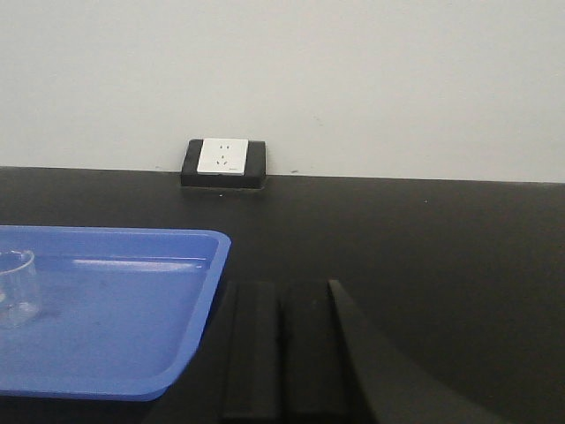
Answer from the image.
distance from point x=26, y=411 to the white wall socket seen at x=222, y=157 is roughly 545 millimeters
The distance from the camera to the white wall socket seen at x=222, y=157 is 802 millimeters.
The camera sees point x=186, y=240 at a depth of 526 millimeters.
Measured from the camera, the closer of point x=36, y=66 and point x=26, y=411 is point x=26, y=411.
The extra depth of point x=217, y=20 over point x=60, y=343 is 396 millimeters.
